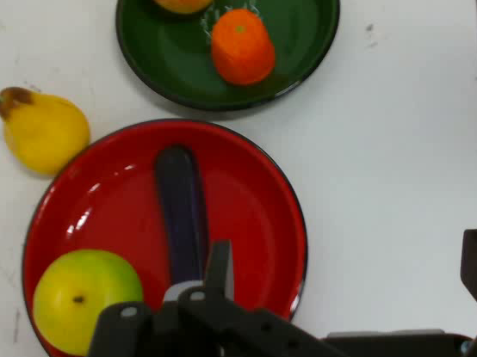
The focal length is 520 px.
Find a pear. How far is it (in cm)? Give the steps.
Position in the image: (41, 131)
Opposite edges: (9, 149), (65, 99)
Span in the image = √((65 - 9)² + (149 - 99)²) = 75 px
Physical span ≈ 6.7 cm
Distance = focal length × physical span / span in the image = 520 × 6.7 / 75 = 46.5 cm
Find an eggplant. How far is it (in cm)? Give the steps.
Position in the image: (181, 213)
Opposite edges: (162, 217), (206, 210)
Span in the image = √((206 - 162)² + (217 - 210)²) = 45 px
Physical span ≈ 3.8 cm
Distance = focal length × physical span / span in the image = 520 × 3.8 / 45 = 43.9 cm
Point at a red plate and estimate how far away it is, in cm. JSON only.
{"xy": [244, 207], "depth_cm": 46.7}
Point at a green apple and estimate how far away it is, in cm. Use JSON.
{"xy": [84, 298], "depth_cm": 39.3}
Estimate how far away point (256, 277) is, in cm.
45.1
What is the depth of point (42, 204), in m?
0.446
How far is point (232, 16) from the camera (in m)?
0.468
